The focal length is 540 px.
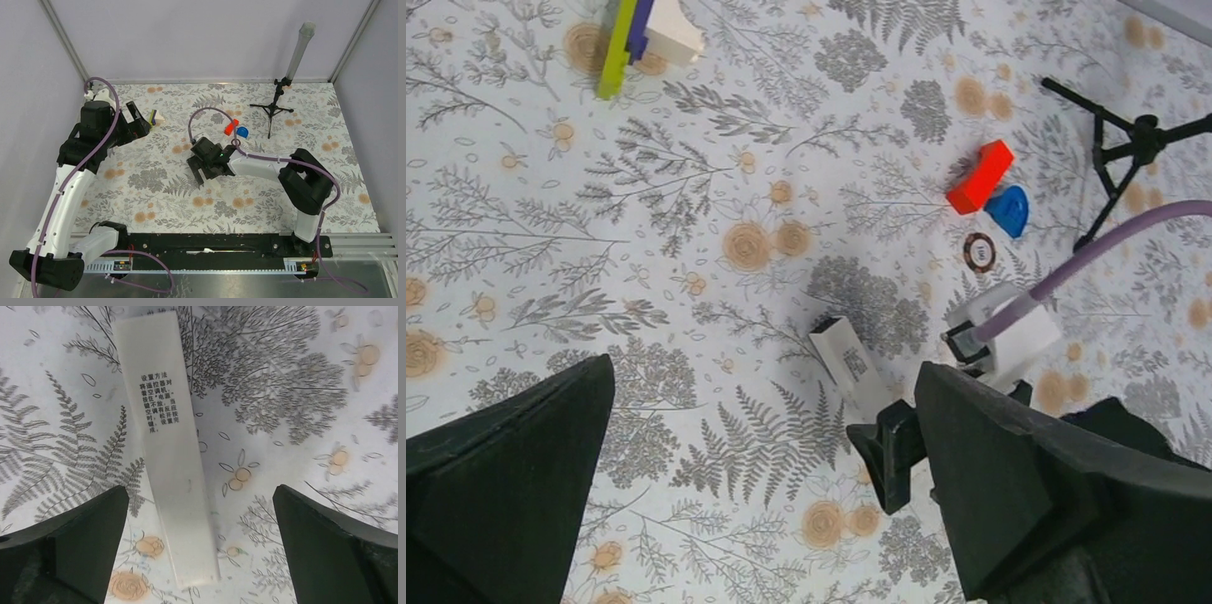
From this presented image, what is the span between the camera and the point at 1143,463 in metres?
0.084

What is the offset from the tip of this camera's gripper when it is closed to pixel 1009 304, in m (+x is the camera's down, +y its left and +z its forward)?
(-0.018, -0.124, 0.163)

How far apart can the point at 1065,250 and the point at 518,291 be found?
53.6cm

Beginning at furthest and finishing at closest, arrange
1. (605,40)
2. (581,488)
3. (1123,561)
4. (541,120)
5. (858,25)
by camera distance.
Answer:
(858,25) → (605,40) → (541,120) → (581,488) → (1123,561)

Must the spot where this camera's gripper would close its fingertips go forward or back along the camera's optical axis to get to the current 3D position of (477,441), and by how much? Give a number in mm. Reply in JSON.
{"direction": "back", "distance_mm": 66}

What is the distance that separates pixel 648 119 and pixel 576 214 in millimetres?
91

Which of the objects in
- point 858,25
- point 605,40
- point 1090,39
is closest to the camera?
point 605,40

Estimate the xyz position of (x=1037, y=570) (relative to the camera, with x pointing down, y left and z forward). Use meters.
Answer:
(0.042, -0.036, 0.087)

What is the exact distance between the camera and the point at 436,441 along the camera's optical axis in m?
0.082

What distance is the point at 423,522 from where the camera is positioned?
65mm

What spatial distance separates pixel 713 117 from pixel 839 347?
210 mm

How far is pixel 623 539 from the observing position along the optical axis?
375mm

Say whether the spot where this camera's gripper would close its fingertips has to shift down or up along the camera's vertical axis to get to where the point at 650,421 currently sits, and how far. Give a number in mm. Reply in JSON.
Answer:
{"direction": "down", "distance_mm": 68}

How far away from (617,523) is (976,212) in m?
0.426

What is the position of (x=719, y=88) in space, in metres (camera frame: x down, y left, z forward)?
(-0.169, 0.072, 0.425)

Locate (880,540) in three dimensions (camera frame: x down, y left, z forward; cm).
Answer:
(20.9, -6.3, 47.6)

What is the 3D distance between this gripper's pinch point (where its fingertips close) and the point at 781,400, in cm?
29.5

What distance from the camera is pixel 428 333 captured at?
325 mm

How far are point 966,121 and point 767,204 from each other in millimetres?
238

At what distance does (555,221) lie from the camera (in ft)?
1.193

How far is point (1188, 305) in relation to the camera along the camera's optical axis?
704mm

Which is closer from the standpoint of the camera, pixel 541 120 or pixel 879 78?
pixel 541 120

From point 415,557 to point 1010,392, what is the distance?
340 mm

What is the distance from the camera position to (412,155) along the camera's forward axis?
32.6 centimetres

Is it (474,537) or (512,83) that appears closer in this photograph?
(474,537)

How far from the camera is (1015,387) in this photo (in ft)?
1.164

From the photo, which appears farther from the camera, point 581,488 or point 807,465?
point 807,465
